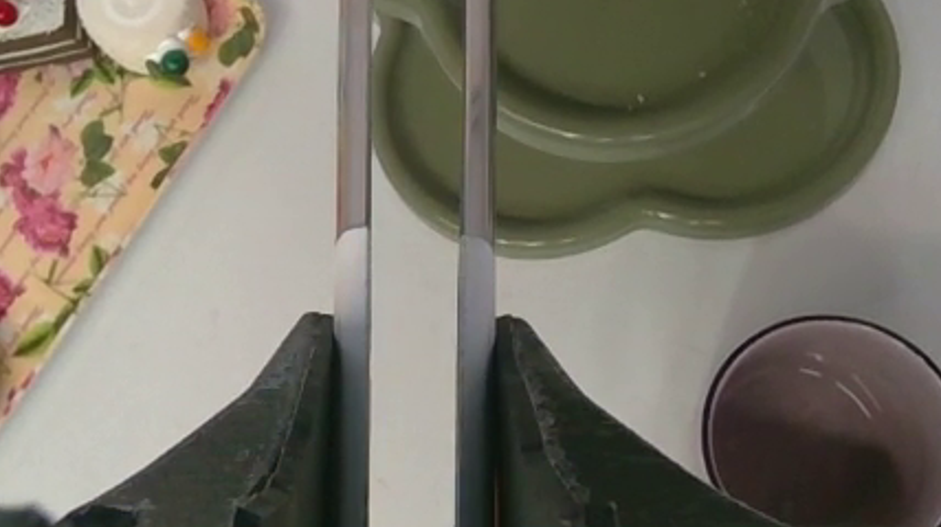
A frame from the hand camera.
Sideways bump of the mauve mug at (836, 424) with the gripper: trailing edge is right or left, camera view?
left
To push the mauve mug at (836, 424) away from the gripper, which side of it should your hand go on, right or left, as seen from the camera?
left
